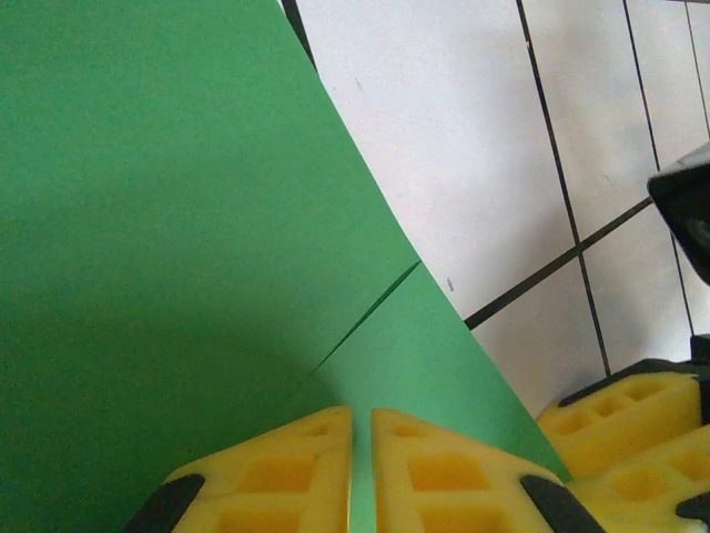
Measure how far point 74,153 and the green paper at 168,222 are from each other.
About 1.8 centimetres, straight-line.
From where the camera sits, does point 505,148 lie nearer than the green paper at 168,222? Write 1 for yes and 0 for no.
0
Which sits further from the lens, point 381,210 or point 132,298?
My answer is point 381,210.
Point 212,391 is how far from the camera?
8.1 centimetres, roughly.
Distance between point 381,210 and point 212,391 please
They're about 5.7 centimetres apart.
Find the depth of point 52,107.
That's 6.9 centimetres.
